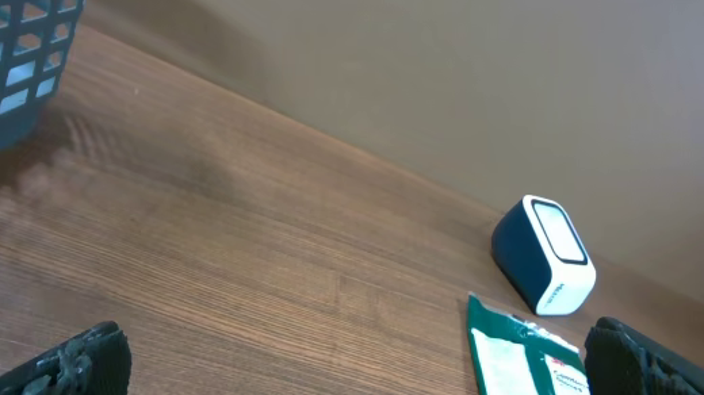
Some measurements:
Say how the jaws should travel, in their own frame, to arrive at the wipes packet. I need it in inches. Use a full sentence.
From the current fingertip position, the wipes packet is reached by moving 5.8 in right, 9.2 in down and 7.8 in forward.
